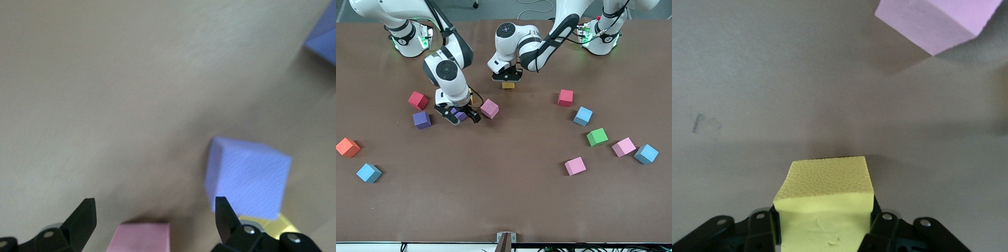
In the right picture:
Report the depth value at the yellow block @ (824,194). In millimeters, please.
About 114 mm from the camera.
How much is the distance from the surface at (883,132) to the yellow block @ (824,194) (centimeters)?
Somewhere around 9.1 cm.
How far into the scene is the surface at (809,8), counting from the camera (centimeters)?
Close to 17.0 cm.
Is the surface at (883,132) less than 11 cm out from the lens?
no
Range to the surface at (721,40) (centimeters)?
The surface at (721,40) sits about 17.6 cm away.
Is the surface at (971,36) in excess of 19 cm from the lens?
no
